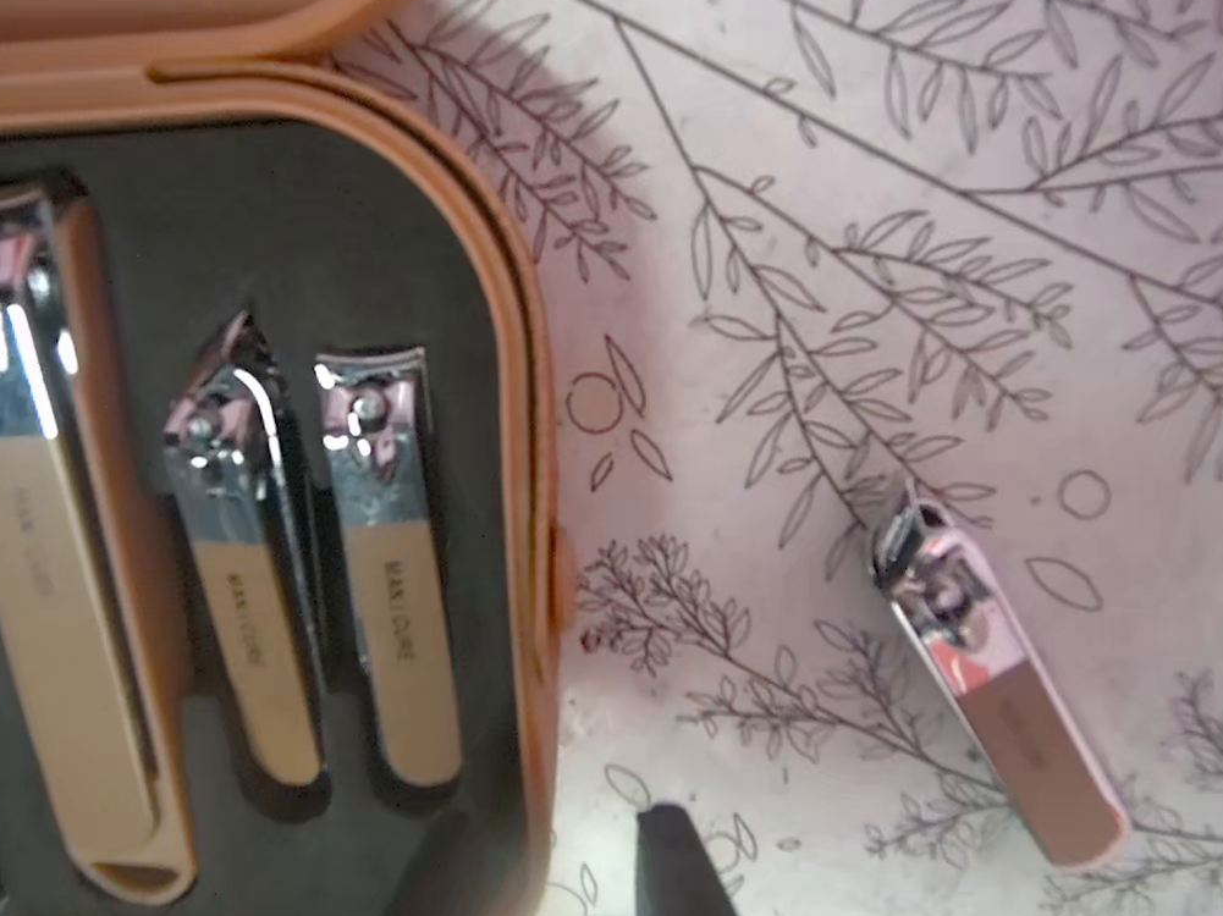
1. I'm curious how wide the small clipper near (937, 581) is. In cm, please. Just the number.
1.1
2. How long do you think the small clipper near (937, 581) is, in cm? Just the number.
5.4
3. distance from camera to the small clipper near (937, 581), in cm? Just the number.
9.7
